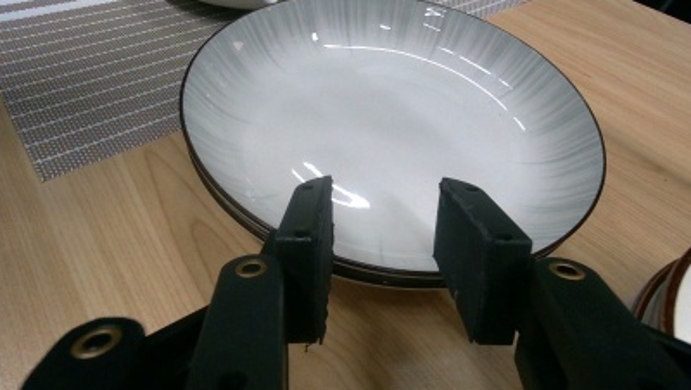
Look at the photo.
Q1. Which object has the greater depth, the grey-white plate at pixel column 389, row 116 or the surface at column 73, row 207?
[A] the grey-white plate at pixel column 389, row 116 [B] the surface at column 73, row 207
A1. A

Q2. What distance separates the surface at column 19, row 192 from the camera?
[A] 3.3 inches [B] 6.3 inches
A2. B

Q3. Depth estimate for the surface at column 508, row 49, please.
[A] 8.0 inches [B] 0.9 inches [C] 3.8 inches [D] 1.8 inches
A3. A

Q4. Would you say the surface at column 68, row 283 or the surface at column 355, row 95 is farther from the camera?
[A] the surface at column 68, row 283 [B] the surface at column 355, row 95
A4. B

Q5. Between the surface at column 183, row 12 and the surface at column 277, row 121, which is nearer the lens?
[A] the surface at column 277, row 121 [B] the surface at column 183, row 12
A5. A

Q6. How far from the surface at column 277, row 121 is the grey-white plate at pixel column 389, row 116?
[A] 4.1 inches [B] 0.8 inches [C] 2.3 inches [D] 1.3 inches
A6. C

